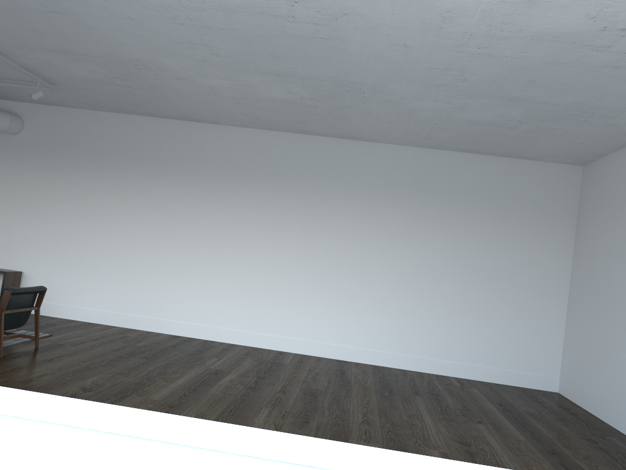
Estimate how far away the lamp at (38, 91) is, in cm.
679.7
